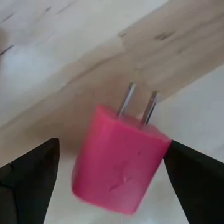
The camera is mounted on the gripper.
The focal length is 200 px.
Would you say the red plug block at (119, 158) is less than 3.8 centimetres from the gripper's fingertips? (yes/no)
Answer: yes
